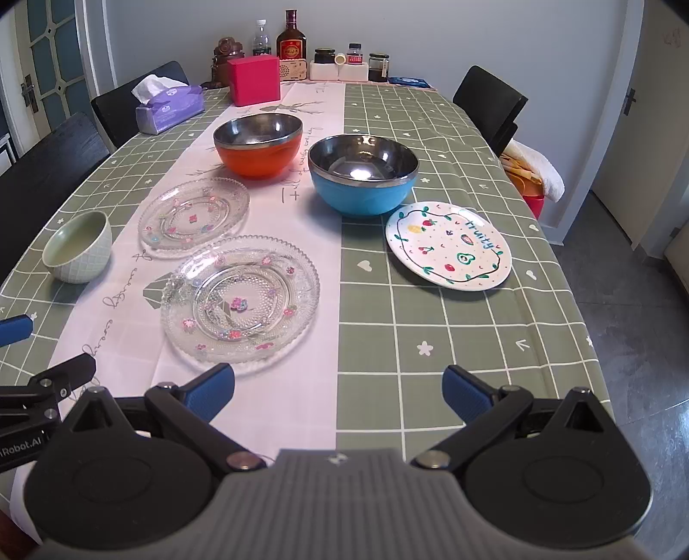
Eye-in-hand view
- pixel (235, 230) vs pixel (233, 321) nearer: Pixel (233, 321)
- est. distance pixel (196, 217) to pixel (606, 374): 1553mm
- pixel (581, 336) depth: 273mm
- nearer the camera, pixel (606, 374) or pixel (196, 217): Pixel (196, 217)
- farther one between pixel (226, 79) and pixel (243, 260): Pixel (226, 79)
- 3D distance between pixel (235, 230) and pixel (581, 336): 410mm
